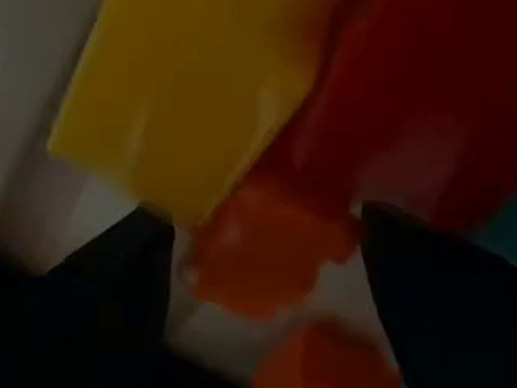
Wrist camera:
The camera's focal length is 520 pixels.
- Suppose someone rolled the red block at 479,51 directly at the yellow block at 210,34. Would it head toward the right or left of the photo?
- Left.
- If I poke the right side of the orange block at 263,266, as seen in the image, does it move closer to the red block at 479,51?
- No.
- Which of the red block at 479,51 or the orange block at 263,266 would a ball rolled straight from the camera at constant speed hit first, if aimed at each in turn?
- The red block.
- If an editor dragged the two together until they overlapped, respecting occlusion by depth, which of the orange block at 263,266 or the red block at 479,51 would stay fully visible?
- The red block.
